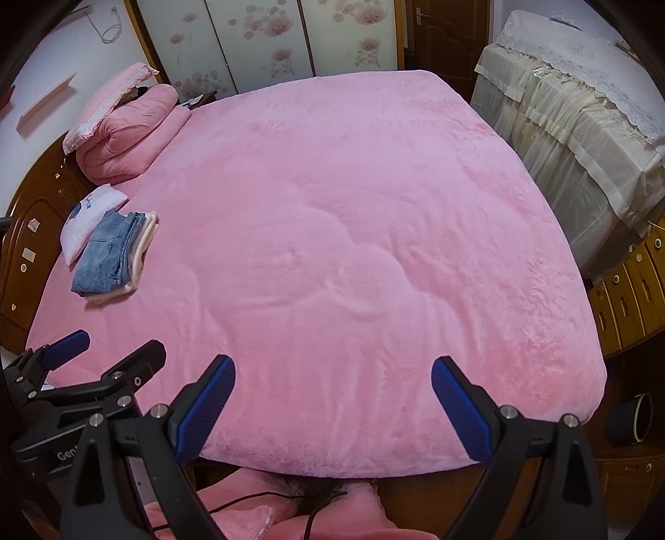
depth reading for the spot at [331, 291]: 437 mm
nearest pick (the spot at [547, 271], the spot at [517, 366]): the spot at [517, 366]
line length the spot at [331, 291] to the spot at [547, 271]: 479 mm
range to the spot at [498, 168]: 581 mm
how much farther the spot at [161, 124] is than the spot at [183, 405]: 923 mm
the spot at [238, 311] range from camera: 453 mm
